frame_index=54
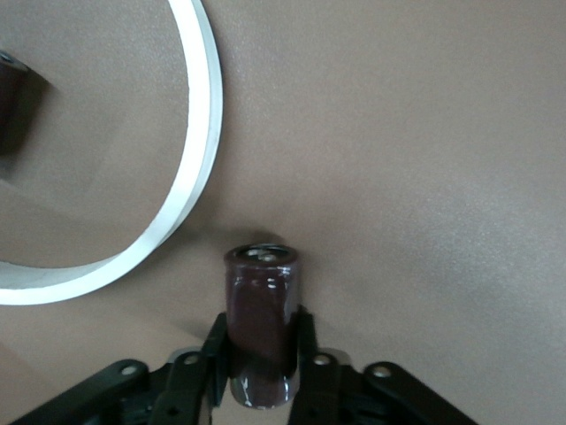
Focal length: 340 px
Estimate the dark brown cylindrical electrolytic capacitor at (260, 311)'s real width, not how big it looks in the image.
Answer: 2.7 cm
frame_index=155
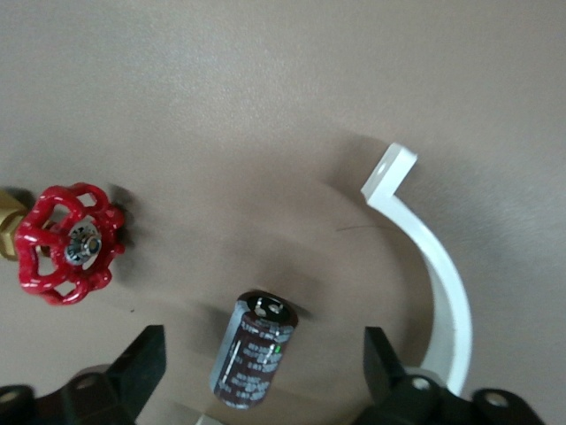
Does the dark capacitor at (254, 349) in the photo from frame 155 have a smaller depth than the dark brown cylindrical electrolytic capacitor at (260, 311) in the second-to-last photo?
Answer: no
